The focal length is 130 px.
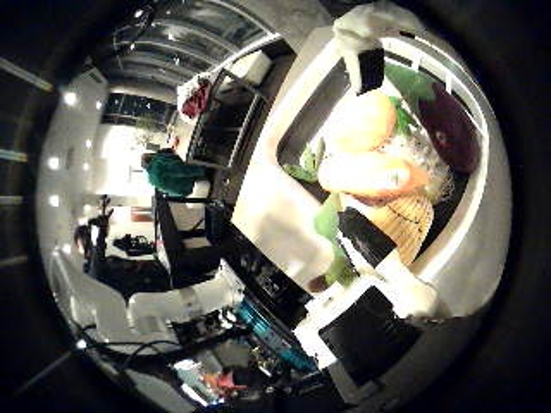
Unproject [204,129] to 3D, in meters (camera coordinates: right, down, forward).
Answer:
(-1.469, -1.560, 2.295)

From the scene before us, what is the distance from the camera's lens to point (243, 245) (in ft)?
2.419

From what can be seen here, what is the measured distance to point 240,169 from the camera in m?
1.550

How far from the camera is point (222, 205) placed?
1260mm

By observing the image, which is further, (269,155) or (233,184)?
(233,184)

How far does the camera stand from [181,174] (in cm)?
145.9

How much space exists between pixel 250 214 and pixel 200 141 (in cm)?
276.9

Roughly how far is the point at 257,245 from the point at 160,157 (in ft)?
6.222

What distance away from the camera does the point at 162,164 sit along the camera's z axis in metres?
1.273

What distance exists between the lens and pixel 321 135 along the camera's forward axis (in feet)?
0.800

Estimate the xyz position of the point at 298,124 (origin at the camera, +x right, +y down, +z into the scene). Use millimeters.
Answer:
(48, -151, 222)

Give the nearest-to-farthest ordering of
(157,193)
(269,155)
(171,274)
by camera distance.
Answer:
(269,155) < (171,274) < (157,193)

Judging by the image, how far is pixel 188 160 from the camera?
1026 millimetres

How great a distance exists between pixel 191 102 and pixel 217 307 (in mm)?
1485

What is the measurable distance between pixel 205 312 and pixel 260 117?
1760mm

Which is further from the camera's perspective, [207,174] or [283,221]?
[207,174]

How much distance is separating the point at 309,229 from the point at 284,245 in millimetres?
81

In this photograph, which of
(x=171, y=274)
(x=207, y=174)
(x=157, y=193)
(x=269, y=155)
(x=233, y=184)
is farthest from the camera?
(x=207, y=174)

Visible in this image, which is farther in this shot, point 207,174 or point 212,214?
point 207,174

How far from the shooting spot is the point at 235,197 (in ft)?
5.213

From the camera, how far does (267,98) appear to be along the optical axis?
1.311 meters

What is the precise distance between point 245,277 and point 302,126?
44.2cm

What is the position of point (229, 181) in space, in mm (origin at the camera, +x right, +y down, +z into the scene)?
(-587, -297, 1671)
